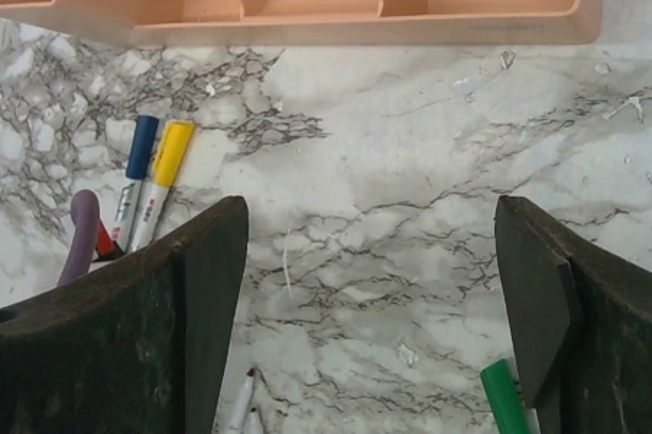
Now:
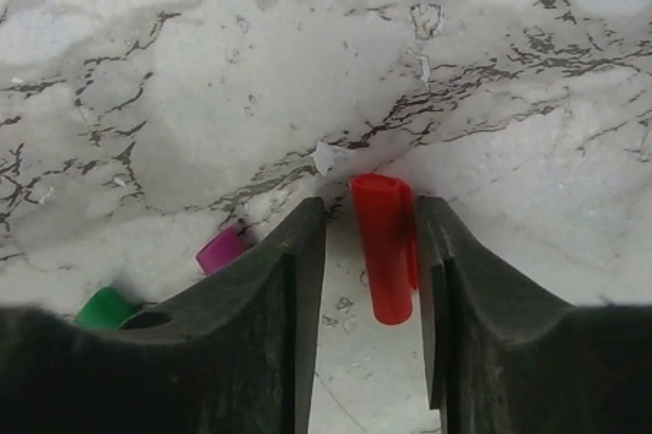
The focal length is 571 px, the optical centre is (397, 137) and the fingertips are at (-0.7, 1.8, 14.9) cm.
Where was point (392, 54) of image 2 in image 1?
out of view
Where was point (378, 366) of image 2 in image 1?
out of view
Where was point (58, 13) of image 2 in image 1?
[556, 189]
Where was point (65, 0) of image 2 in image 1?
[564, 184]
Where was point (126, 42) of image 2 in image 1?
[588, 217]
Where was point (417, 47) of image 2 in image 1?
out of view
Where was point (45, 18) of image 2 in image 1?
[548, 189]
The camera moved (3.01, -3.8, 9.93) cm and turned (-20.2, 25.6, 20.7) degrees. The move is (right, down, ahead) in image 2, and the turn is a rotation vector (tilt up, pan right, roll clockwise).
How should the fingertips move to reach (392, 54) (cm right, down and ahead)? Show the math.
In image 1: out of view, so can't triangulate
Depth ≈ 13.9 cm
Right of the camera = (x - centre x) × depth / focal length = (392 - 397) × 13.9 / 571 = -0.1 cm
Down from the camera = (y - centre y) × depth / focal length = (54 - 137) × 13.9 / 571 = -2.0 cm
From the fingertips = (right, down, depth) - fingertips = (-0.1, -2.0, 13.9) - (-0.7, 1.8, 14.9) = (0.6, -3.8, -1.0) cm
Is that point where the fingertips would close? no
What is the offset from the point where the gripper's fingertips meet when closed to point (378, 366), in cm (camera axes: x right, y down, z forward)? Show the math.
In image 1: out of view, so can't triangulate
Depth ≈ 16.9 cm
Right of the camera = (x - centre x) × depth / focal length = (378 - 397) × 16.9 / 571 = -0.6 cm
Down from the camera = (y - centre y) × depth / focal length = (366 - 137) × 16.9 / 571 = 6.8 cm
From the fingertips = (right, down, depth) - fingertips = (-0.6, 6.8, 16.9) - (-0.7, 1.8, 14.9) = (0.1, 5.0, 2.0) cm
Is that point where the fingertips would close? no
